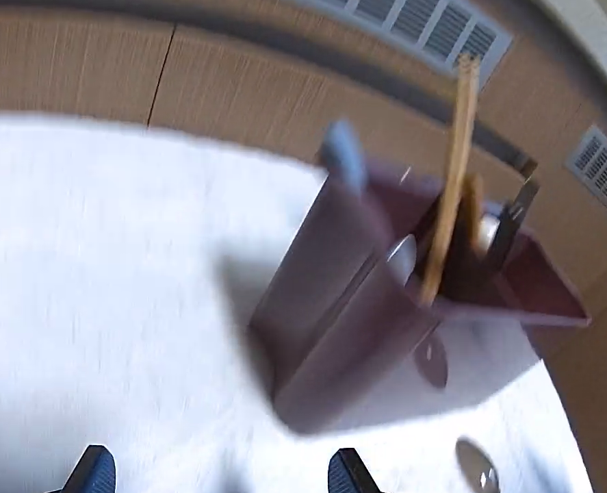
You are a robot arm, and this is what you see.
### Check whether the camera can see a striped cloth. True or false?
False

### What's the as-the-crow-flies distance from the white table seen at x=13, y=289 to pixel x=540, y=110?
~52.6 cm

